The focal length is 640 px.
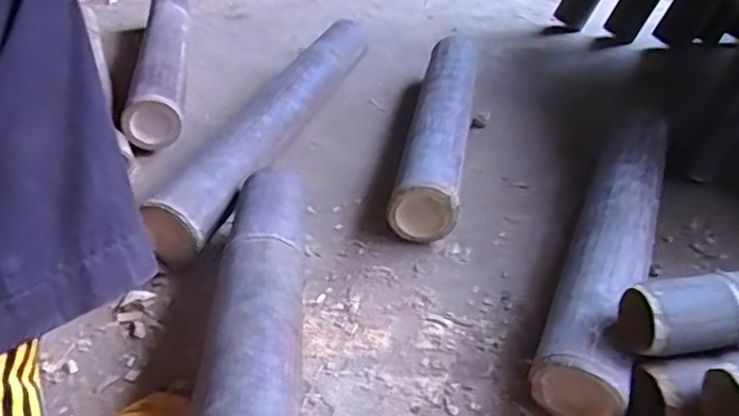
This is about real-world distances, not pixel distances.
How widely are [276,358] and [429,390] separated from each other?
15.9 centimetres

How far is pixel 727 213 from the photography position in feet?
2.39

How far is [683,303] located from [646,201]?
19.7 cm

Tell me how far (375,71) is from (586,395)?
0.72 m

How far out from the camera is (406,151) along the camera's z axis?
0.78 meters

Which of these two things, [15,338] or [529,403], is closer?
[15,338]

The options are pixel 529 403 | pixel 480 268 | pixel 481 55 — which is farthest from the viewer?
pixel 481 55

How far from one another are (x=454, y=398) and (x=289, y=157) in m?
0.43

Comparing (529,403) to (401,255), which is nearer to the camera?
(529,403)

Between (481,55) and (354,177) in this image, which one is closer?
(354,177)

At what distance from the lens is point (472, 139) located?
0.90 meters

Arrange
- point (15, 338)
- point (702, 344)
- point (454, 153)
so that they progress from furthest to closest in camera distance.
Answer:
point (454, 153) > point (702, 344) > point (15, 338)

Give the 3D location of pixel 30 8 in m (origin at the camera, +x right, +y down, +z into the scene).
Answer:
(-0.199, -0.117, 0.384)

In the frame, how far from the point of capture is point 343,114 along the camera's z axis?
3.405ft

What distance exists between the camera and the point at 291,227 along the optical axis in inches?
25.83

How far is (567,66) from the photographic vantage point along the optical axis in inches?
41.52

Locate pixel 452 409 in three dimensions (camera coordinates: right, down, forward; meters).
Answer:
(0.073, 0.177, 0.563)

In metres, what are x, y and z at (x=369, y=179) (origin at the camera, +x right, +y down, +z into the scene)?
(0.001, -0.037, 0.853)

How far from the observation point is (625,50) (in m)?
1.04

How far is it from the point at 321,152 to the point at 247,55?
400mm

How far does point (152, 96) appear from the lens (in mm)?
874

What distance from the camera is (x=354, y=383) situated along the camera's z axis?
1.952ft

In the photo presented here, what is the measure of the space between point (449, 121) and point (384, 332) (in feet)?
1.00
